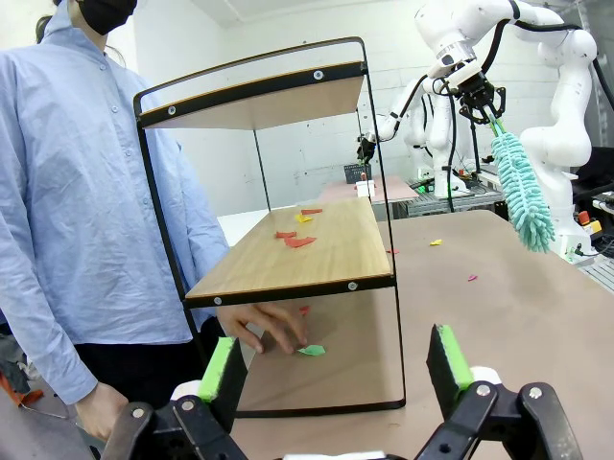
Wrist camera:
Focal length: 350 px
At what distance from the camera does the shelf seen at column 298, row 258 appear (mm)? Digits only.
377

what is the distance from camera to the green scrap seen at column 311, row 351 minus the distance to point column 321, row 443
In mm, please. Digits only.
166

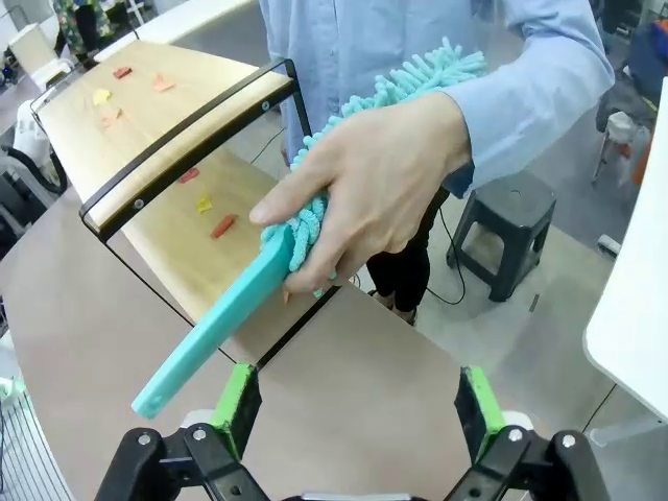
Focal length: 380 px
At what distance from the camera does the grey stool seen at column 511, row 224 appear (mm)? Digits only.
1147

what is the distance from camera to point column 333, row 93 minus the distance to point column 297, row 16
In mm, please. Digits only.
93

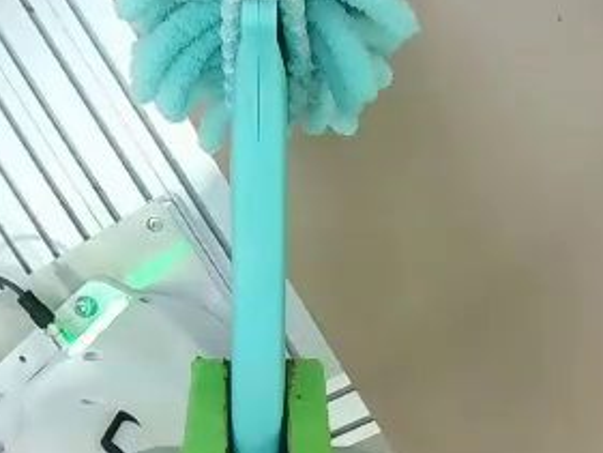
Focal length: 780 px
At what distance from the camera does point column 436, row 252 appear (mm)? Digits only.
381

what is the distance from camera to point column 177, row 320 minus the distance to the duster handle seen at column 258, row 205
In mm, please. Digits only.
404

